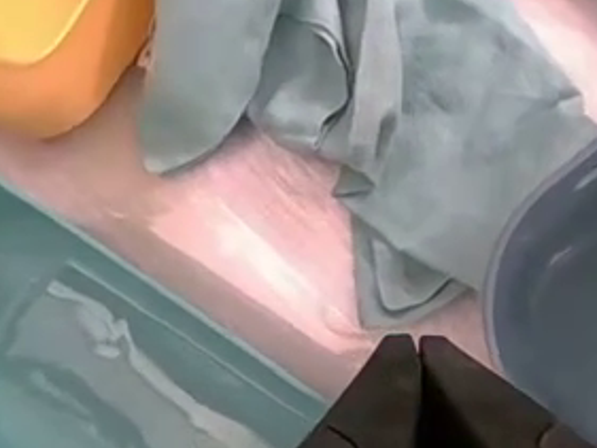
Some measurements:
Operator: How much distance separates the camera from the spot at pixel column 260, row 321 (meters)? Digits only.
Robot: 0.338
Operator: How much distance separates the camera from the spot at pixel column 179, row 190 (meters)? Digits only.
Robot: 0.356
Operator: How much distance separates the camera from the spot at pixel column 185, row 368 (meters)? Digits only.
Robot: 0.335
Operator: How much distance separates the camera from the spot at pixel column 245, row 24 (meters)? Digits only.
Robot: 0.310
Operator: How much distance separates the camera from the spot at pixel column 47, row 268 (meters)? Digits only.
Robot: 0.354
Operator: How much distance separates the camera from the spot at pixel column 247, row 49 (meters)? Digits only.
Robot: 0.318
